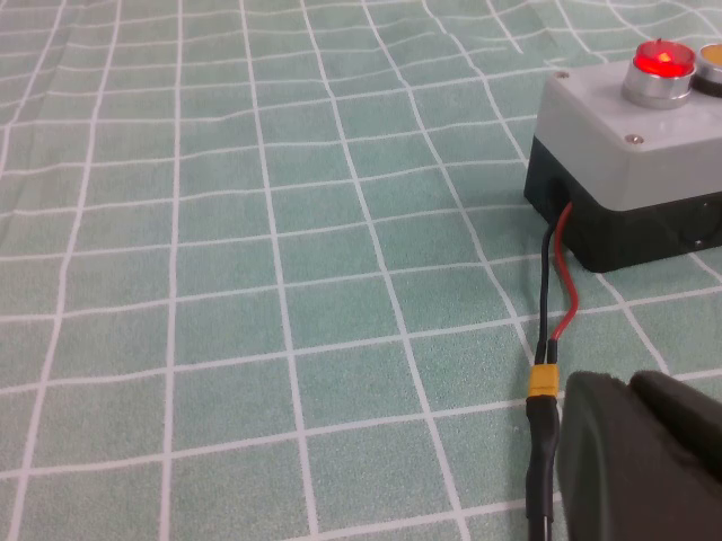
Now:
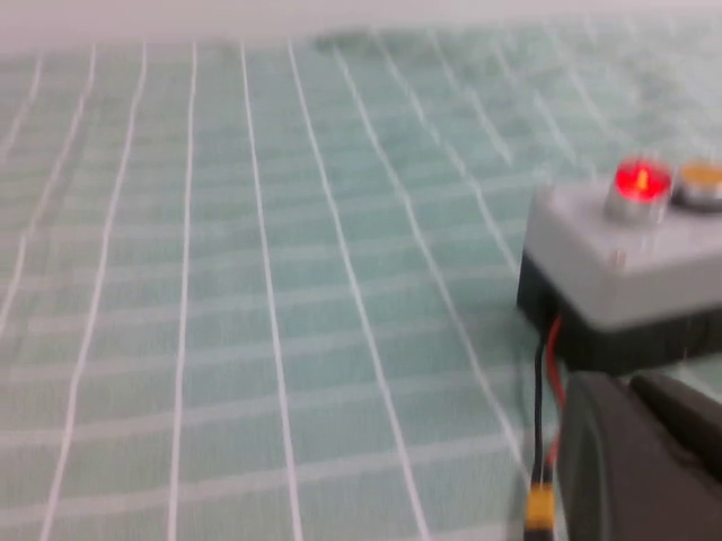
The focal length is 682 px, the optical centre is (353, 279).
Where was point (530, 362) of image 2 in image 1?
[537, 250]
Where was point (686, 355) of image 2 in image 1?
[698, 247]
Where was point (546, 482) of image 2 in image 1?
[550, 360]
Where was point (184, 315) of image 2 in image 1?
[177, 203]
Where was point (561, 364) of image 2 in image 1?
[568, 253]
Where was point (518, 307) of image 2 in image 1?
[525, 195]
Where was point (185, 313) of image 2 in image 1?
[178, 202]
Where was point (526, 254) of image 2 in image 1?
[536, 140]
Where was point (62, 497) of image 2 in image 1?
[55, 376]
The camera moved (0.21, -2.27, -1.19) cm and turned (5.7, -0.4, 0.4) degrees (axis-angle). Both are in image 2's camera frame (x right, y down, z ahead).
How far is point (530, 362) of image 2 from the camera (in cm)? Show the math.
In image 1: (537, 250)
Lens distortion: small
With the camera's turn undone = (537, 250) rotated by (-5.7, 0.4, -0.4) degrees = (542, 317)
Disparity in y = 317 - 362 = -45 px
Pixels from centre = 317 - 279 = 38 px
Depth = (focal length * move down - pixels from centre * move ahead) / disparity = (682 * (-2.27) - 38 * (-1.19)) / (-45) = (-1548.14 - (-45.22)) / (-45) = -1502.92 / (-45) = 33.4 cm
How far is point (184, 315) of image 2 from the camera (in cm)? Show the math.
In image 1: (177, 203)
Lens distortion: small
With the camera's turn undone = (177, 203) rotated by (-5.7, 0.4, -0.4) degrees = (183, 272)
Disparity in y = 272 - 315 = -43 px
Pixels from centre = 272 - 279 = -7 px
Depth = (focal length * move down - pixels from centre * move ahead) / disparity = (682 * (-2.27) - (-7) * (-1.19)) / (-43) = (-1548.14 - 8.33) / (-43) = -1556.47 / (-43) = 36.2 cm
